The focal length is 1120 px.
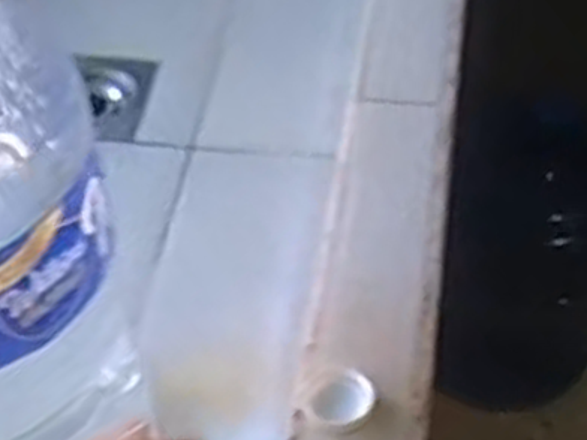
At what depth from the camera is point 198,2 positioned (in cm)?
98.2

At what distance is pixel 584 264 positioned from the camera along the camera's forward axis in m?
1.42

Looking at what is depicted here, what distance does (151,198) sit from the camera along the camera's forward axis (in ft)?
2.82

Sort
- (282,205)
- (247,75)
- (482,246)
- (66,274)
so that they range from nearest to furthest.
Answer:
(66,274), (282,205), (247,75), (482,246)

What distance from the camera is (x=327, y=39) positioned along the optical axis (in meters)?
0.91

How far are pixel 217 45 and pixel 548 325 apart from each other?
662 mm

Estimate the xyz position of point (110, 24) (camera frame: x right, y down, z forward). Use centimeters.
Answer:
(-15.9, -16.8, 97.4)

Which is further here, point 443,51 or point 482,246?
point 482,246

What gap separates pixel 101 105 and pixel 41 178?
45.6 centimetres

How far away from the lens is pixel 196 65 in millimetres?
935

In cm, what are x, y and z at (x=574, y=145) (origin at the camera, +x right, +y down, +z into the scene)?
(37.1, -9.7, 148.7)

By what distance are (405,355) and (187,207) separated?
0.25 meters

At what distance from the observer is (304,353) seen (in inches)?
26.95

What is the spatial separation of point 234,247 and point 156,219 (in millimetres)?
72

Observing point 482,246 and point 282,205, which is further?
point 482,246

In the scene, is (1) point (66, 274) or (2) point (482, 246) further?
(2) point (482, 246)

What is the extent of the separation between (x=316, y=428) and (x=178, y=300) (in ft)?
0.63

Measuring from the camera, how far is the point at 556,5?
138.2cm

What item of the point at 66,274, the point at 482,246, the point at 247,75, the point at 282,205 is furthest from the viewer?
the point at 482,246

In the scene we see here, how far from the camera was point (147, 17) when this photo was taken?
38.51 inches

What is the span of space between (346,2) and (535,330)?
2.076ft

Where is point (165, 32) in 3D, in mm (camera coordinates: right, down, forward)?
(-110, -160, 965)

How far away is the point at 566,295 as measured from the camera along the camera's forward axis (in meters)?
1.40
